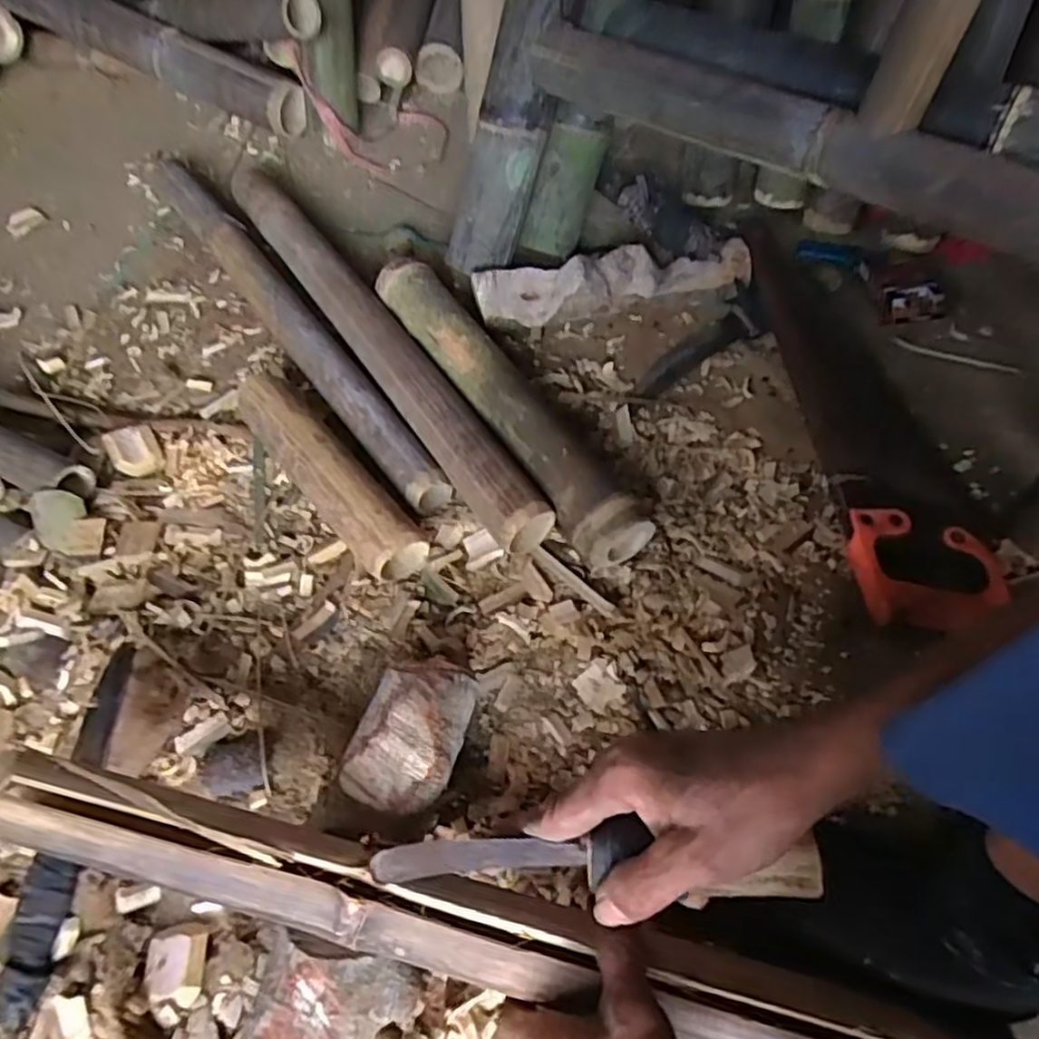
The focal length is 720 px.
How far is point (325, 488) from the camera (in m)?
0.644
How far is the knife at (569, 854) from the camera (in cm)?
36.9
